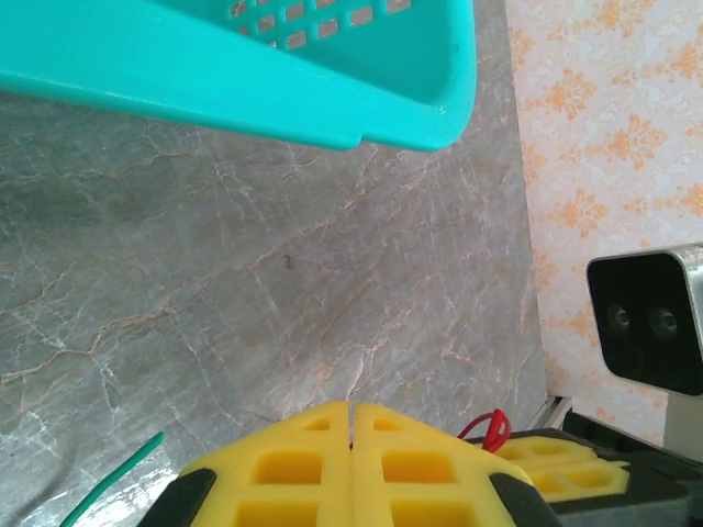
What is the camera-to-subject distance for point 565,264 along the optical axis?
0.547 metres

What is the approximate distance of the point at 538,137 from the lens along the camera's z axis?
1.775ft

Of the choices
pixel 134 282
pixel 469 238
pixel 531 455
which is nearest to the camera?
pixel 531 455

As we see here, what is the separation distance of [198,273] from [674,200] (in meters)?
0.512

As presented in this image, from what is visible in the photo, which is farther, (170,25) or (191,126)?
(191,126)

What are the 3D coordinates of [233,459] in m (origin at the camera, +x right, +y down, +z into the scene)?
(-0.018, 0.031, 0.068)

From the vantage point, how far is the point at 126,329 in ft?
0.513

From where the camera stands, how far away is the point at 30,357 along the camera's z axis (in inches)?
5.28

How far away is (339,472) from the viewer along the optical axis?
0.065 m

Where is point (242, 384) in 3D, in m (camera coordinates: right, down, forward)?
(-0.046, 0.054, 0.192)

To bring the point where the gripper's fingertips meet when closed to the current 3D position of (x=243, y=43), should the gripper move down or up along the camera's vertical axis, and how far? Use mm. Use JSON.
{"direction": "up", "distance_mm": 72}

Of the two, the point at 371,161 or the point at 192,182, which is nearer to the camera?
the point at 192,182

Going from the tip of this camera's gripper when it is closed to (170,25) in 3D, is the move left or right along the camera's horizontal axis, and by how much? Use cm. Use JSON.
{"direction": "left", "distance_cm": 2.7}

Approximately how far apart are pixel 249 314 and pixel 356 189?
103mm

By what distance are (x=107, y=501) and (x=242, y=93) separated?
0.494 feet

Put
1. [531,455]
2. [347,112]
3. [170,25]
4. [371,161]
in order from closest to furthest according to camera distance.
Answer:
[170,25]
[347,112]
[531,455]
[371,161]

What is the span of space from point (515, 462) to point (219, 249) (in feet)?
0.449

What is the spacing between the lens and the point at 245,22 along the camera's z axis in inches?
6.79

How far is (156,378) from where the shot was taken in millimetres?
164

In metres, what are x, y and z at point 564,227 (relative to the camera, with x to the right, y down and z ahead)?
(0.274, -0.046, 0.541)

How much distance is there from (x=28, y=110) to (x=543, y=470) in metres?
0.188

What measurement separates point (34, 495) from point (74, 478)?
0.011m

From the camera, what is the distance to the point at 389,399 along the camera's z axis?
27.3cm

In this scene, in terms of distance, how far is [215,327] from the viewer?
0.184m

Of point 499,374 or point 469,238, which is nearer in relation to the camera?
point 469,238

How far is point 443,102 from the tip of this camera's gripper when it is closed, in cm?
9.3

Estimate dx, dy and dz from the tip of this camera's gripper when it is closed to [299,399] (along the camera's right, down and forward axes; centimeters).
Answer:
(-2.5, 3.3, 12.3)
